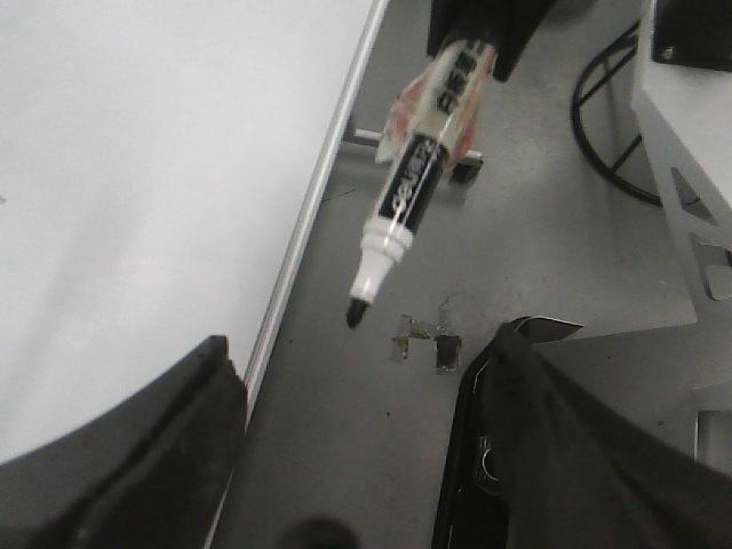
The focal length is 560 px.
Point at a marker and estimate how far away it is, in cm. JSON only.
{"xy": [446, 105], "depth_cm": 17.1}
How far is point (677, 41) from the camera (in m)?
0.417
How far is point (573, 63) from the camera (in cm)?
137.8
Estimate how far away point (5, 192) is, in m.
0.293
